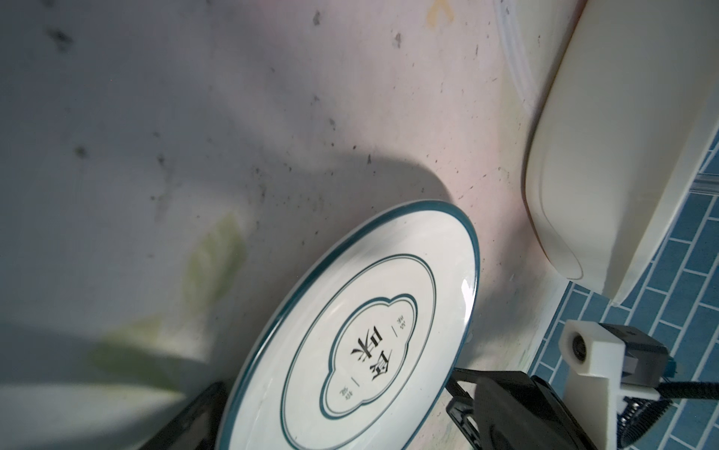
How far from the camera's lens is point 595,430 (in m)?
0.17

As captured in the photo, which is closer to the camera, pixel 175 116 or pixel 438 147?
pixel 175 116

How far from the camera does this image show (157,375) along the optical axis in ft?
0.26

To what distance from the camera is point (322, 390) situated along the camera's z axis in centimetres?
12.3

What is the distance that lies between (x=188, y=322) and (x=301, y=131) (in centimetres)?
6.8

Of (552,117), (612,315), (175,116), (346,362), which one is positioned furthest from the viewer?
(612,315)

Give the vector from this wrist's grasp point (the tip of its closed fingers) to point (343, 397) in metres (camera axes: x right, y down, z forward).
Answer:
(-0.005, 0.029, 0.042)

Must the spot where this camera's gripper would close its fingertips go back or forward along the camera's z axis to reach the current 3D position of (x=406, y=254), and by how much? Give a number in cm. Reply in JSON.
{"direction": "forward", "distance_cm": 3.5}

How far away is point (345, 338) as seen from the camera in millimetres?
123

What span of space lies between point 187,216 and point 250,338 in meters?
0.05

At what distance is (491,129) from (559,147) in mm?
62

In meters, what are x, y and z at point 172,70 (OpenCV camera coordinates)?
(-0.043, -0.039, 0.061)

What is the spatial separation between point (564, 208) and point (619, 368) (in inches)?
4.20

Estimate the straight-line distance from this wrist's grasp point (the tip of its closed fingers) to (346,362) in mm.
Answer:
36

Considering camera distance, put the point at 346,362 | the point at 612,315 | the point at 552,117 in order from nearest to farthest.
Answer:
the point at 346,362
the point at 552,117
the point at 612,315

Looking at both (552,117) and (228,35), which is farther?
(552,117)

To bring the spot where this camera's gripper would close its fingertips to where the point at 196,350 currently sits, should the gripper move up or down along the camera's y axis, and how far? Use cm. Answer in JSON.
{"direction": "up", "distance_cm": 1.7}

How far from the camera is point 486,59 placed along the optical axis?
13.8 cm

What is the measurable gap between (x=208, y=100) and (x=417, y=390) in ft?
0.68

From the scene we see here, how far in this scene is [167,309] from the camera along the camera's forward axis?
0.07 m

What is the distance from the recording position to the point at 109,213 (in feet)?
0.20

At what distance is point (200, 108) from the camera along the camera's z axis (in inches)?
2.62

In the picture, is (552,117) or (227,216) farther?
(552,117)

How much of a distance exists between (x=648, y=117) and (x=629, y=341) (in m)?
0.14

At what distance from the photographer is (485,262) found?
226 millimetres

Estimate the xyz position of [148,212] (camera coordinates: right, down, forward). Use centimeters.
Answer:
(-5.3, -0.7, 6.6)

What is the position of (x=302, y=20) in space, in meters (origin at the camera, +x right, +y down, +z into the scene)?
(-0.015, -0.062, 0.076)
